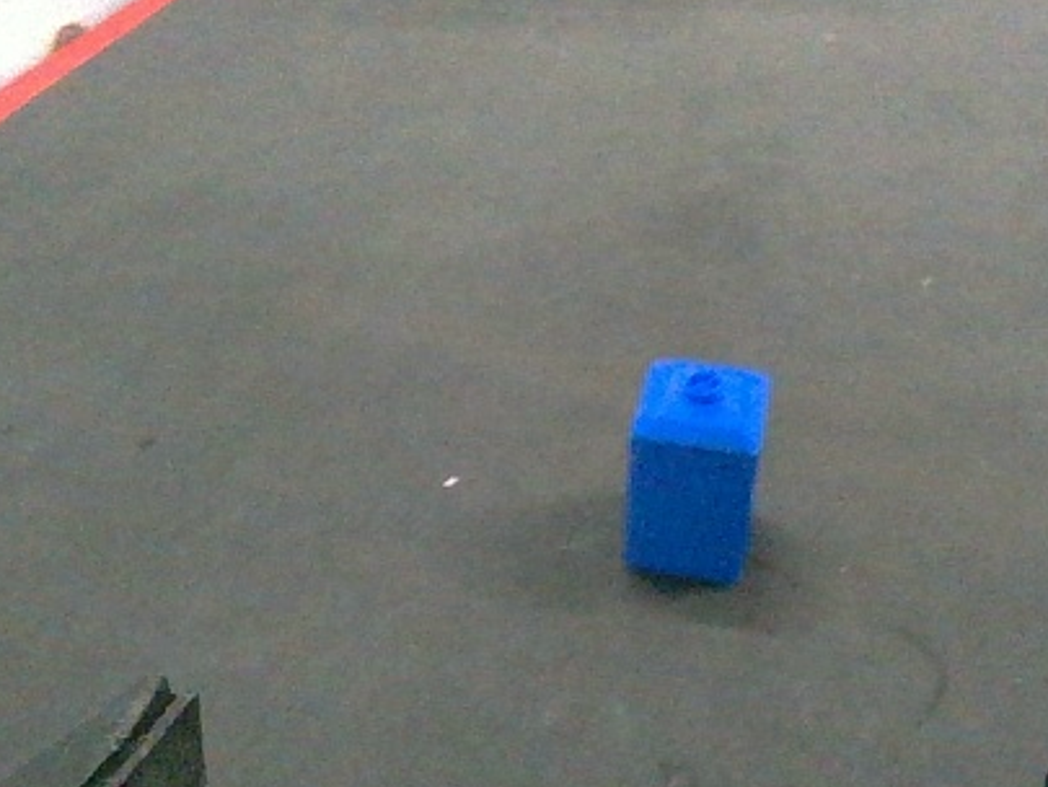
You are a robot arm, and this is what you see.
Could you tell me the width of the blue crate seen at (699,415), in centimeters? My estimate is 4.2 centimeters.
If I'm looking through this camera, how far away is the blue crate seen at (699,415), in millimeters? 367 millimeters from the camera.
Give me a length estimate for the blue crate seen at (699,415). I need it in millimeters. About 83 millimeters.
